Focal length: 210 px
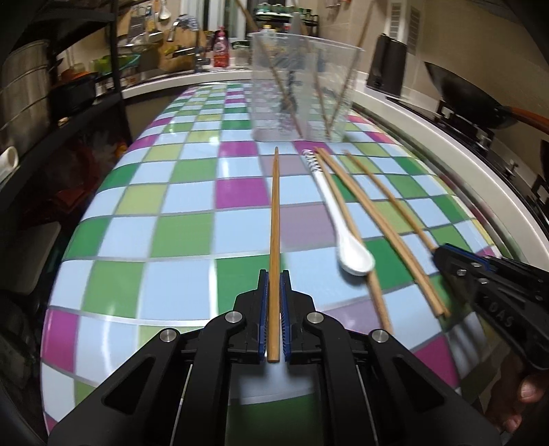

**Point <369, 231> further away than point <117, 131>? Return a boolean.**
false

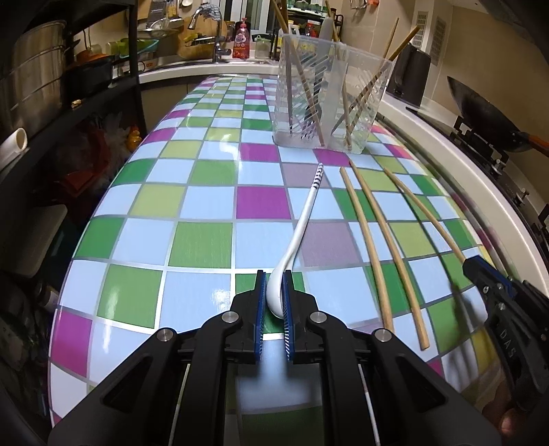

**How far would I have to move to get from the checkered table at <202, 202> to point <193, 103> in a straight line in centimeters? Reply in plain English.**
The estimated distance from point <193, 103> to the checkered table at <202, 202> is 31.8 centimeters.

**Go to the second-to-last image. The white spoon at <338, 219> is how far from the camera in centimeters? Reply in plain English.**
In camera coordinates, the white spoon at <338, 219> has a depth of 16.5 centimeters.

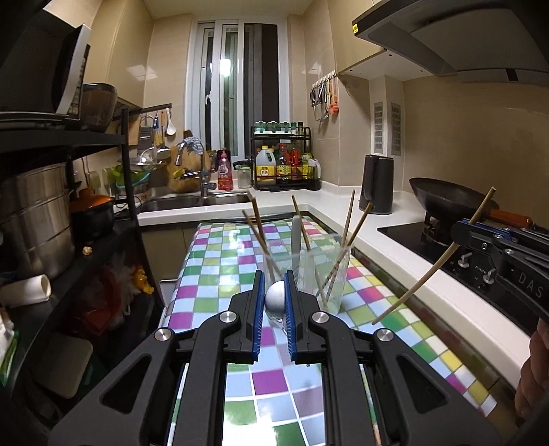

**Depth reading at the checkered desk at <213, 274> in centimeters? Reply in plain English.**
The distance from the camera to the checkered desk at <213, 274> is 51.2 centimeters.

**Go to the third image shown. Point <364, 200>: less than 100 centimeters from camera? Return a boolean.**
true

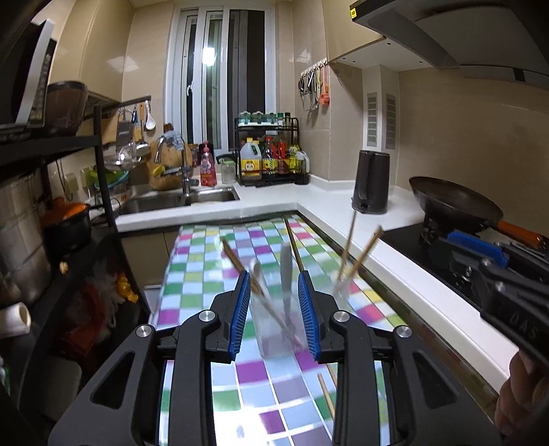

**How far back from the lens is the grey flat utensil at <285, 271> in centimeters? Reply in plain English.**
The scene depth at the grey flat utensil at <285, 271> is 27.9 centimeters.

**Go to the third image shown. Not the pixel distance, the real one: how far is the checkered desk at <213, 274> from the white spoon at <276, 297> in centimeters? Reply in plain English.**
The distance separating the checkered desk at <213, 274> and the white spoon at <276, 297> is roughly 44.0 centimeters.

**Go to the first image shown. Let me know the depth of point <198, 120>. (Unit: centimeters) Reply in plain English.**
Point <198, 120> lies at roughly 33.3 centimeters from the camera.

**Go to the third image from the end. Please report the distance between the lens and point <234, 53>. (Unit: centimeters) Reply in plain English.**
Relative to the camera, point <234, 53> sits at a depth of 94.0 centimeters.

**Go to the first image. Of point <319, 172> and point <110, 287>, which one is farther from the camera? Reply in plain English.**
Of point <110, 287> and point <319, 172>, the one farther from the camera is point <319, 172>.

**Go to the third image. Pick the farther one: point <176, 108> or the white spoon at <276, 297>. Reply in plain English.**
Between point <176, 108> and the white spoon at <276, 297>, the greater distance from the camera belongs to point <176, 108>.

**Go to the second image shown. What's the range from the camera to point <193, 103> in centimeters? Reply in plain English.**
The distance from the camera to point <193, 103> is 37.1 centimeters.

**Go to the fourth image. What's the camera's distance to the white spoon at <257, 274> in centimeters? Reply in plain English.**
Looking through the camera, the white spoon at <257, 274> is about 26.0 centimeters away.

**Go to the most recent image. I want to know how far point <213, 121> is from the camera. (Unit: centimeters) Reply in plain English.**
The depth of point <213, 121> is 129.9 centimeters.

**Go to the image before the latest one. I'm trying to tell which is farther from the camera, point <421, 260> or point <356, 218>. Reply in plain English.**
Between point <421, 260> and point <356, 218>, the object deeper in the scene is point <356, 218>.

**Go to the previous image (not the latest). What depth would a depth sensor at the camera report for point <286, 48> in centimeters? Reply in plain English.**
The estimated depth of point <286, 48> from the camera is 124.1 centimeters.

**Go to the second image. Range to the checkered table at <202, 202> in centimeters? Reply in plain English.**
The checkered table at <202, 202> lies at roughly 18.4 centimeters from the camera.

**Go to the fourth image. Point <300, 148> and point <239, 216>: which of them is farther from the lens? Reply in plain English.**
Measured from the camera, the farther of point <300, 148> and point <239, 216> is point <300, 148>.

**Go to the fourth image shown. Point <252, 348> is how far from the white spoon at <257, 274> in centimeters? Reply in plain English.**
A straight line from the white spoon at <257, 274> to point <252, 348> would be 16.4 centimeters long.

